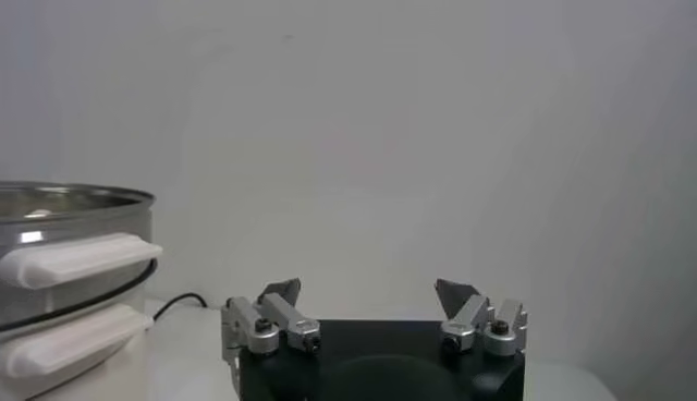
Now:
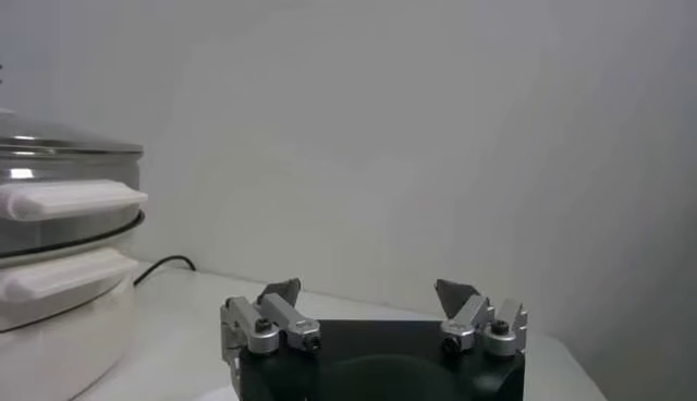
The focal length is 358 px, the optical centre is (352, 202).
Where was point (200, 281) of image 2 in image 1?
[212, 318]
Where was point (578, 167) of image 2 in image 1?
[600, 190]
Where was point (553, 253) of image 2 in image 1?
[579, 279]
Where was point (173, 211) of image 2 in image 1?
[183, 247]
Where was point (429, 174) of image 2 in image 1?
[445, 202]
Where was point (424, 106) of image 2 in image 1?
[437, 133]
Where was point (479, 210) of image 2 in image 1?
[499, 237]
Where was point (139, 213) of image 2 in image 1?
[152, 260]
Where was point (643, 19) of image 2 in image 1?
[659, 38]
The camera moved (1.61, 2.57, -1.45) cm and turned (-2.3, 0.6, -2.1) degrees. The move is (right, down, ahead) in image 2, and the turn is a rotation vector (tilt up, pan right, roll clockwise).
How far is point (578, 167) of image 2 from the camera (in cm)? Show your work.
Match in image 1: (600, 190)
Lens distortion: small
Without the rotation = (600, 190) rotated by (2.3, -0.6, 2.1) degrees = (595, 185)
Parallax in y = 185 - 167 = 18 px
Pixels from centre = 185 - 202 = -17 px
Depth = (focal length * move down - pixels from centre * move ahead) / parallax = (358 * 2.57 - (-17) * (-1.45)) / 18 = (920.06 - 24.65) / 18 = 895.41 / 18 = 49.7 cm
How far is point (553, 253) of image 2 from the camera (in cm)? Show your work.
Match in image 1: (579, 279)
Lens distortion: small
Without the rotation = (579, 279) rotated by (2.3, -0.6, 2.1) degrees = (569, 272)
Parallax in y = 272 - 253 = 19 px
Pixels from centre = 272 - 202 = 70 px
Depth = (focal length * move down - pixels from centre * move ahead) / parallax = (358 * 2.57 - 70 * (-1.45)) / 19 = (920.06 - (-101.5)) / 19 = 1021.56 / 19 = 53.8 cm
